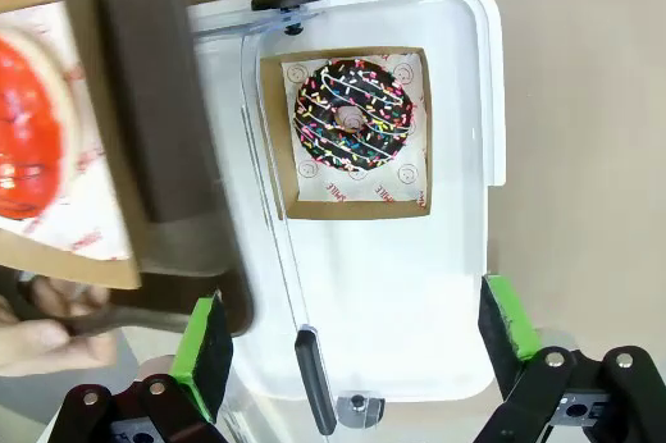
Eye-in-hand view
the sprinkled donut at <355, 109>, width
(Unit: centimetres)
Answer:
9.1
What depth would a depth sensor at the camera report for the sprinkled donut at <355, 109>, in centimetres?
Answer:
36.0
